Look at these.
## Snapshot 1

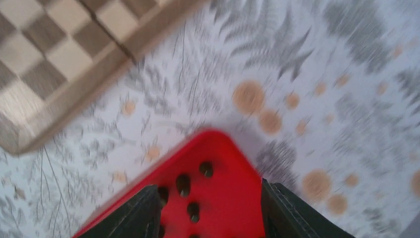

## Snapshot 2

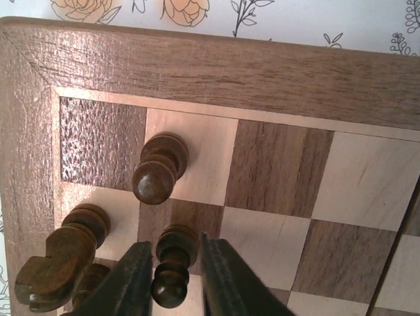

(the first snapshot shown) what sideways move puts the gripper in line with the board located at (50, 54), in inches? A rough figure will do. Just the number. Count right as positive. -6
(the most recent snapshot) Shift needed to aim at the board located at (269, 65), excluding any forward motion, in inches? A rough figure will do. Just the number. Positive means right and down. [+1, -2]
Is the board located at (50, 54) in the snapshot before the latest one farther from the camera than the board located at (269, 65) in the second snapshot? yes
